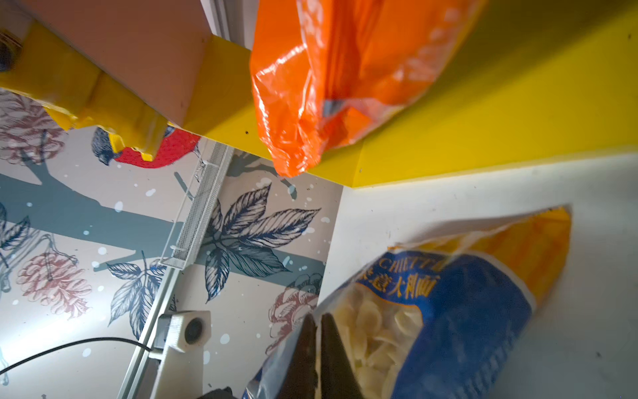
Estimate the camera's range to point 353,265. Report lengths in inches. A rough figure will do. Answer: 17
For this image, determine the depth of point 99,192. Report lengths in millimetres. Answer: 559
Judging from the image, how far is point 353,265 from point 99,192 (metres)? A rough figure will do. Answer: 0.64
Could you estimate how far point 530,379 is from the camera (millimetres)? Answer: 137
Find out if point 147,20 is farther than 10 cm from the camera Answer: Yes
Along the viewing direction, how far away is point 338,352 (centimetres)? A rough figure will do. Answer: 7
